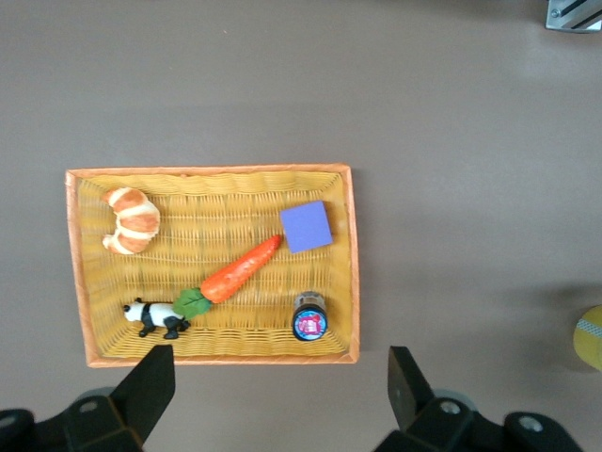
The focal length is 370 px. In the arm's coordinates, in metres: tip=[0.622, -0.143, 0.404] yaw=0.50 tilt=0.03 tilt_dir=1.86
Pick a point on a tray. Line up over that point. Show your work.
Tray: pixel (212, 192)
Where the gripper would land: (296, 254)
Error right in the image ≈ -0.124 m
Error up in the image ≈ 0.096 m
Image right, in the arm's axes = (cos(yaw), sin(yaw)) = (cos(0.50), sin(0.50)) = (0.878, 0.479)
Image up, in the arm's axes = (-sin(yaw), cos(yaw)) = (-0.479, 0.878)
Move = error right · image right + error up · image up = -0.124 · (0.878, 0.479) + 0.096 · (-0.479, 0.878) = (-0.155, 0.025) m
New position = tip + move = (0.622, -0.143) + (-0.155, 0.025) = (0.467, -0.118) m
Distance to move = √((-0.155)² + 0.025²) = 0.157 m
Lined up already (within 0.02 m)? 0.157 ≥ 0.02, so no
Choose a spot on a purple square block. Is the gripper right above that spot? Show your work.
Purple square block: pixel (307, 226)
Where the gripper would land: (296, 254)
Error right in the image ≈ 0.017 m
Error up in the image ≈ 0.045 m
Image right, in the arm's axes = (cos(yaw), sin(yaw)) = (cos(0.50), sin(0.50)) = (0.878, 0.479)
Image up, in the arm's axes = (-sin(yaw), cos(yaw)) = (-0.479, 0.878)
Move = error right · image right + error up · image up = 0.017 · (0.878, 0.479) + 0.045 · (-0.479, 0.878) = (-0.007, 0.048) m
New position = tip + move = (0.622, -0.143) + (-0.007, 0.048) = (0.615, -0.095) m
Distance to move = √((-0.007)² + 0.048²) = 0.049 m
Lined up (within 0.02 m)? 0.049 ≥ 0.02, so no
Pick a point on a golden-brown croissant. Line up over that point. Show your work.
Golden-brown croissant: pixel (131, 219)
Where the gripper would land: (296, 254)
Error right in the image ≈ -0.229 m
Error up in the image ≈ 0.058 m
Image right, in the arm's axes = (cos(yaw), sin(yaw)) = (cos(0.50), sin(0.50)) = (0.878, 0.479)
Image up, in the arm's axes = (-sin(yaw), cos(yaw)) = (-0.479, 0.878)
Move = error right · image right + error up · image up = -0.229 · (0.878, 0.479) + 0.058 · (-0.479, 0.878) = (-0.229, -0.059) m
New position = tip + move = (0.622, -0.143) + (-0.229, -0.059) = (0.393, -0.202) m
Distance to move = √((-0.229)² + (-0.059)²) = 0.236 m
Lined up already (within 0.02 m)? 0.236 ≥ 0.02, so no
